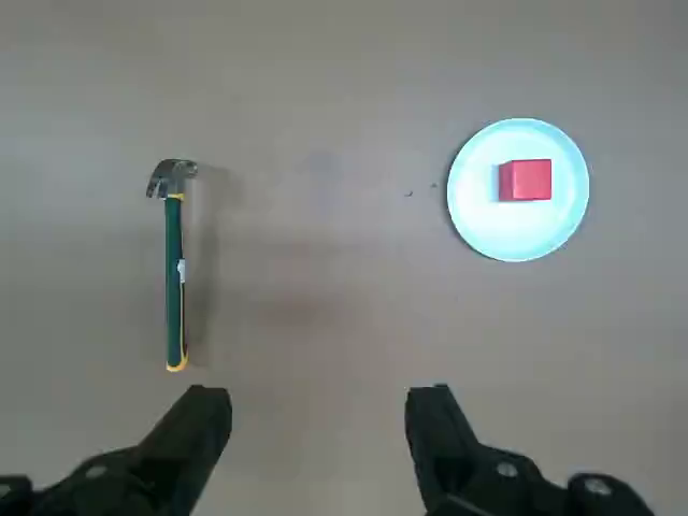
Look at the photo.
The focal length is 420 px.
**Question:** What's the depth of point column 485, row 411 in this frame?
**Answer:** ~58.8 cm.

**Question:** Point column 334, row 231: more than 30 cm from the lens or not? Reply YES or NO.
**Answer:** YES.

**Question:** Tell me how far it is between point column 627, row 33 and point column 547, row 284.
**Answer:** ~33.4 cm.

